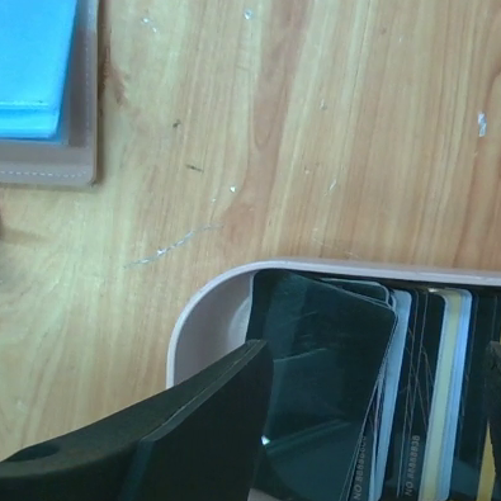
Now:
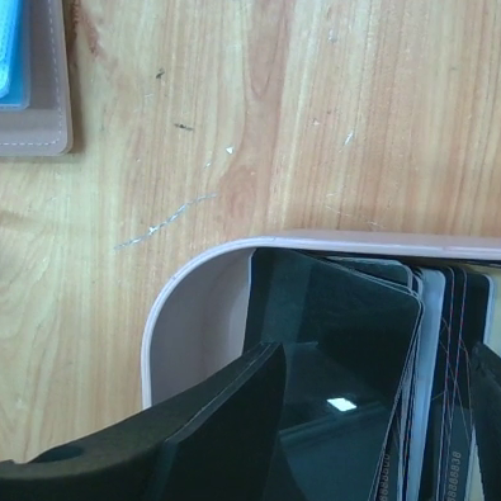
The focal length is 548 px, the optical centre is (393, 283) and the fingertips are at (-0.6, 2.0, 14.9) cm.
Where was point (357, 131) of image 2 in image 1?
[339, 179]
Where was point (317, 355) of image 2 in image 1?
[309, 358]
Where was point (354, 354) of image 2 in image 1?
[339, 356]
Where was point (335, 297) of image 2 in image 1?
[327, 310]
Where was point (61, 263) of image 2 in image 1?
[72, 278]
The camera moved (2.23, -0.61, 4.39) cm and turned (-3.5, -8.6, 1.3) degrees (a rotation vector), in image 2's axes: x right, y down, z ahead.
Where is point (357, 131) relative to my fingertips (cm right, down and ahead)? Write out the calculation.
In image 1: (339, 179)
Lens distortion: small
Corrected for the turn = (339, 179) rotated by (3.5, 8.6, -1.3) degrees = (419, 145)
Shift in x = 419 - 357 = 62 px
Pixels from centre = 419 - 393 = 26 px
Depth = (focal length × move right - pixels from centre × move ahead) / shift = (548 × 2.23 - 26 × 4.39) / 62 = (1222.04 - 114.14) / 62 = 1107.9 / 62 = 17.9 cm
Right of the camera = (x - centre x) × depth / focal length = (357 - 393) × 17.9 / 548 = -1.2 cm
Down from the camera = (y - centre y) × depth / focal length = (131 - 283) × 17.9 / 548 = -5.0 cm
Offset = (right, down, depth) - fingertips = (-1.2, -5.0, 17.9) - (-0.6, 2.0, 14.9) = (-0.6, -7.0, 3.0) cm
If I closed now, would that point be between the fingertips? no
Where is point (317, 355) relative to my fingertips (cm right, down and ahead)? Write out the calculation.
In image 1: (309, 358)
Lens distortion: small
Corrected for the turn = (309, 358) rotated by (3.5, 8.6, -1.3) degrees = (394, 324)
Shift in x = 394 - 317 = 77 px
Pixels from centre = 394 - 393 = 1 px
Depth = (focal length × move right - pixels from centre × move ahead) / shift = (548 × 2.23 - 1 × 4.39) / 77 = (1222.04 - 4.39) / 77 = 1217.65 / 77 = 15.8 cm
Right of the camera = (x - centre x) × depth / focal length = (317 - 393) × 15.8 / 548 = -2.2 cm
Down from the camera = (y - centre y) × depth / focal length = (355 - 283) × 15.8 / 548 = 2.1 cm
Offset = (right, down, depth) - fingertips = (-2.2, 2.1, 15.8) - (-0.6, 2.0, 14.9) = (-1.6, 0.1, 0.9) cm
If I closed now, would that point be between the fingertips? yes
